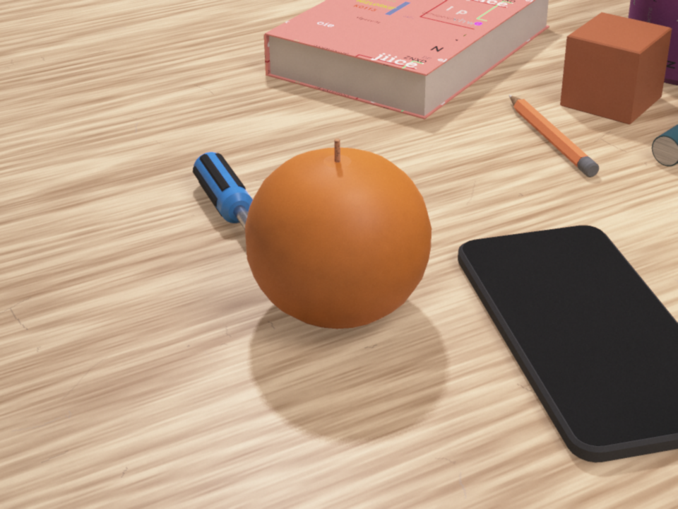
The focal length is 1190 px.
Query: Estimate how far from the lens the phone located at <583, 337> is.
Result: 51 centimetres.
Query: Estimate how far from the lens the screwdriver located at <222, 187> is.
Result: 61 centimetres.
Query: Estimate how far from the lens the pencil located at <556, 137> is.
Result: 67 centimetres.
